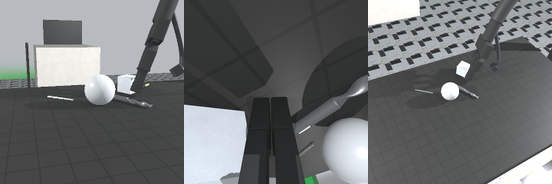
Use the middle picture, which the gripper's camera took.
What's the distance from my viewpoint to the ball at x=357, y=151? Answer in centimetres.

Roughly 13.7 cm from the viewpoint.

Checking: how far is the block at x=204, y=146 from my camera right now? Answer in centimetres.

Depth: 8.0 cm.

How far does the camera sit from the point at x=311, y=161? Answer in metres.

About 0.374 m.

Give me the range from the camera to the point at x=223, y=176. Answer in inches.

Close to 3.0 in.

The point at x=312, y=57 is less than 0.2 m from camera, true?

Yep.

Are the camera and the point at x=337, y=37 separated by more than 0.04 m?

Yep.

